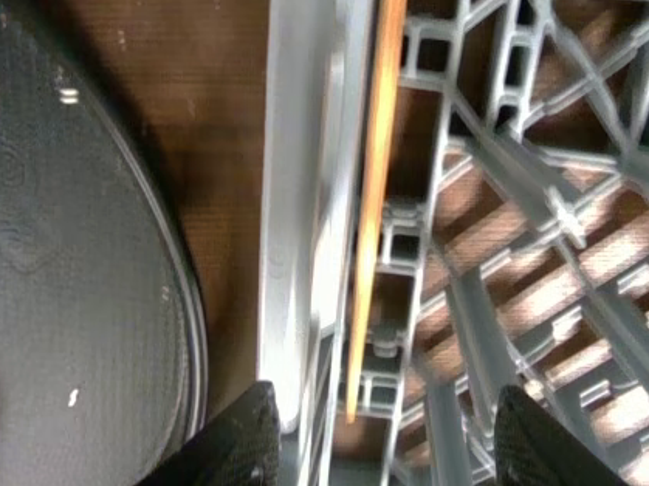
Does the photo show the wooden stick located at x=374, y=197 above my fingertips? Yes.
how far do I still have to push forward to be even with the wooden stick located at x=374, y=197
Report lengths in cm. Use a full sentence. To be level with the wooden stick located at x=374, y=197, the gripper must still advance 8.5cm.
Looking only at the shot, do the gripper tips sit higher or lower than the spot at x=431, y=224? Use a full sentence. In the shot, the gripper tips appear lower than the spot at x=431, y=224.
